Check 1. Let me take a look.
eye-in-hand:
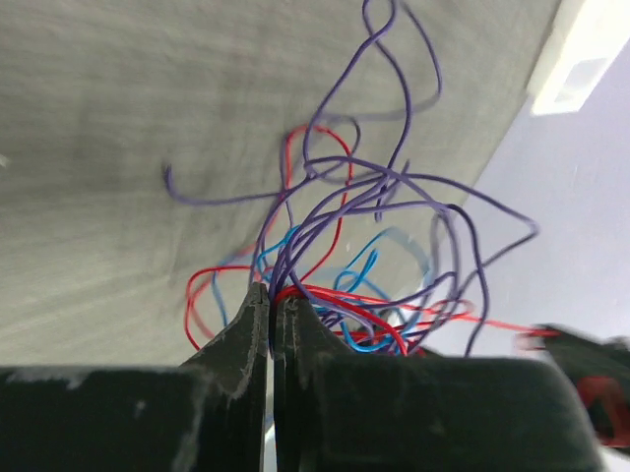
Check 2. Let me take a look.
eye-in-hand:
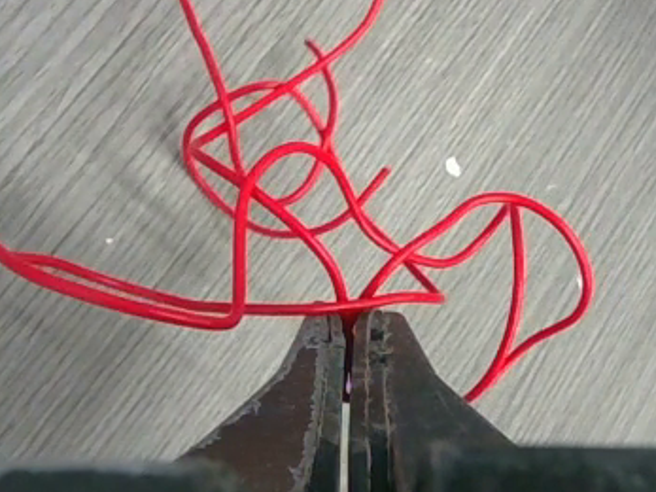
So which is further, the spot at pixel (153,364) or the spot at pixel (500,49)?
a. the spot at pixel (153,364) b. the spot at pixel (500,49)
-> b. the spot at pixel (500,49)
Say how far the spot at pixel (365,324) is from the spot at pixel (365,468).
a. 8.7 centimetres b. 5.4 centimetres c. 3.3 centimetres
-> b. 5.4 centimetres
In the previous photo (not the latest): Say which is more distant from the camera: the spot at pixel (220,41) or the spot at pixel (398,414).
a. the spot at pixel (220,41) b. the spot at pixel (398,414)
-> a. the spot at pixel (220,41)
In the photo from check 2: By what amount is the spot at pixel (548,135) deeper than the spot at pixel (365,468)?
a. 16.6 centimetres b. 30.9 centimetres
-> a. 16.6 centimetres
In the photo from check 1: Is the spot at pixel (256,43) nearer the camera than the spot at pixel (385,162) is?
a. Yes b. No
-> a. Yes
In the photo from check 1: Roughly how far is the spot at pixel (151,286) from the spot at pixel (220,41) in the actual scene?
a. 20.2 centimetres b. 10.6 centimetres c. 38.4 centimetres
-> b. 10.6 centimetres
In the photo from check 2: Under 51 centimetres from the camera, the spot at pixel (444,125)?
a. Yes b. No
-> a. Yes
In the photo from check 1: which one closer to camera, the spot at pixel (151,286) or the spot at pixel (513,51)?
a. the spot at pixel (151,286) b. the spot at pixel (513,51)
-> a. the spot at pixel (151,286)
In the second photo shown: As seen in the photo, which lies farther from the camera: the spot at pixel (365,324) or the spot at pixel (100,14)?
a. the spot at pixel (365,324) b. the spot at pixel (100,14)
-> b. the spot at pixel (100,14)
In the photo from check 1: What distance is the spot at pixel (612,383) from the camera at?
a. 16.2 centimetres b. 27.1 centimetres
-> b. 27.1 centimetres
